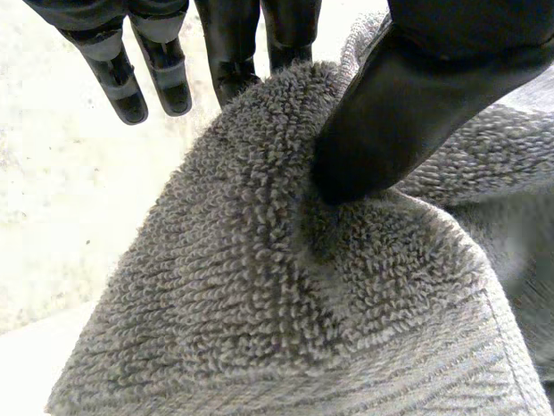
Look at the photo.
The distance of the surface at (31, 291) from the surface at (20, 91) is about 30.8cm.
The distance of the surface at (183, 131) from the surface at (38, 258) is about 31.3cm.
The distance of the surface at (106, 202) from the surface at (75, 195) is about 4.7cm.
